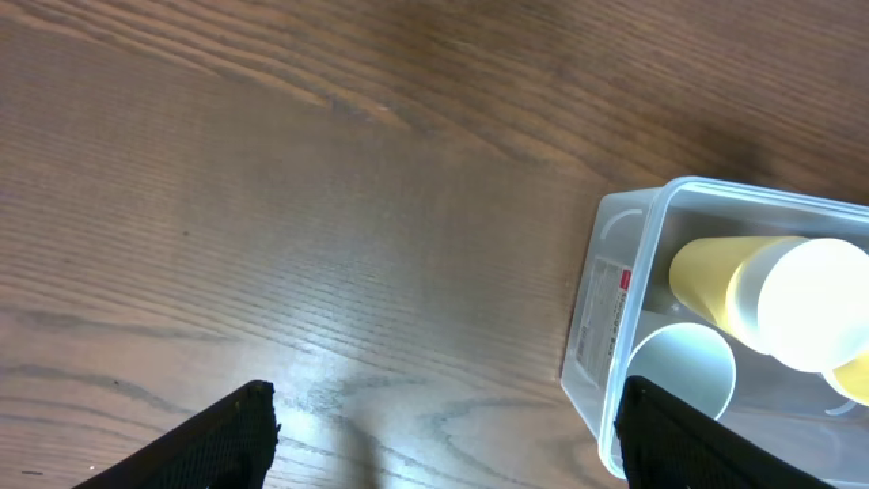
Which direction and how far sideways to align the fingertips with the container at pixel [789, 413]? (in metres)
Answer:
0.311 to the right
Checking alignment with the cup at pixel [777, 287]: does the arm go left or right?
Answer:
right
What distance along the pointing axis separates the jaws from the container at pixel [789, 413]? (in metres) Digits only.
Answer:
0.211
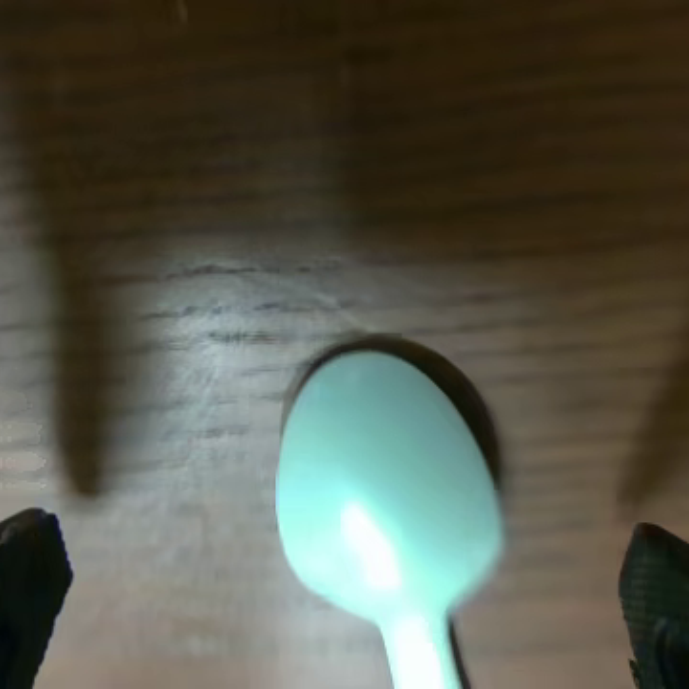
Which direction and how far sideways to align the fingertips with the pale mint spoon? (in metres)
Answer:
0.008 to the right
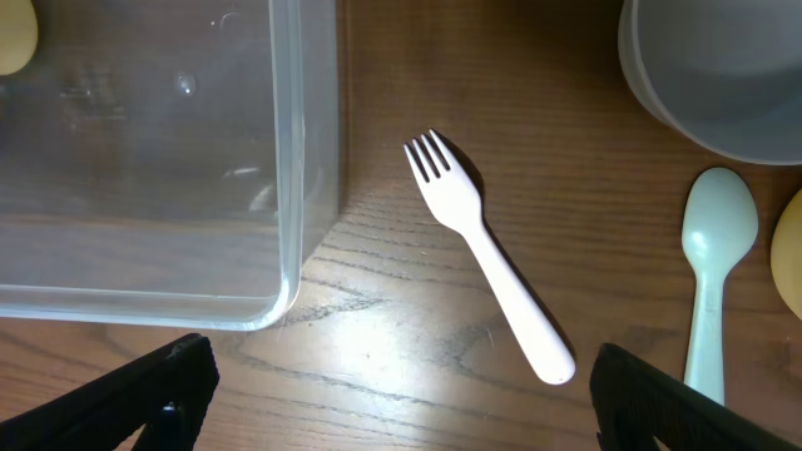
Which direction and how far sideways to align the fingertips with the slim white plastic fork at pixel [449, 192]? (in metres)
Answer:
0.026 to the right
